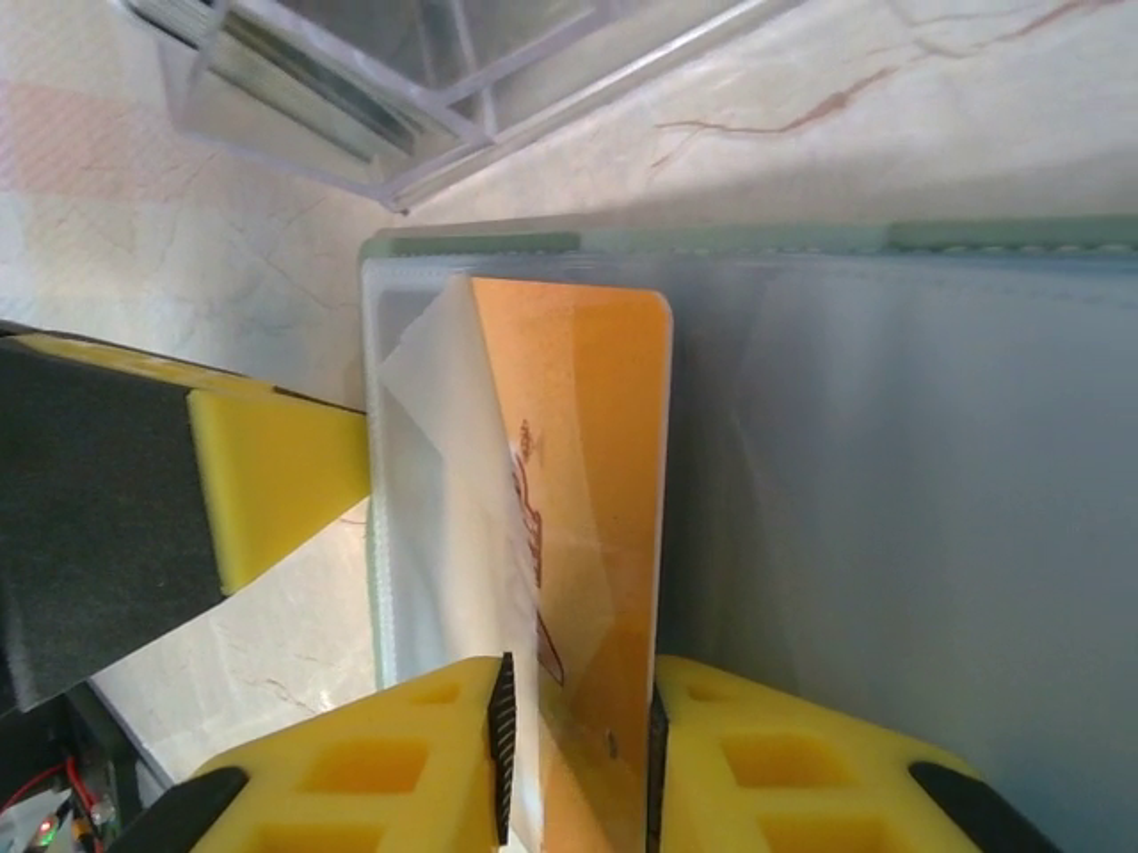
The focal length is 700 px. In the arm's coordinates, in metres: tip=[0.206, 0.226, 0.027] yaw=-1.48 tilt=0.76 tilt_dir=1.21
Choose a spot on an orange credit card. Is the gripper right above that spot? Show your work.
Orange credit card: pixel (596, 518)
Going straight down, the gripper lands at: (571, 692)
Gap right in the image ≈ 0.006 m
Gap up in the image ≈ 0.027 m
Image right, in the arm's axes = (cos(yaw), sin(yaw)) = (cos(-1.48), sin(-1.48)) = (0.091, -0.996)
Image up, in the arm's axes = (-sin(yaw), cos(yaw)) = (0.996, 0.091)
Move = gap right × image right + gap up × image up = 0.006 × (0.091, -0.996) + 0.027 × (0.996, 0.091) = (0.027, -0.004) m
New position = tip + move = (0.206, 0.226) + (0.027, -0.004) = (0.233, 0.222) m
Length of the move = √(0.027² + (-0.004)²) = 0.027 m
Lined up (within 0.02 m)? 0.027 ≥ 0.02, so no
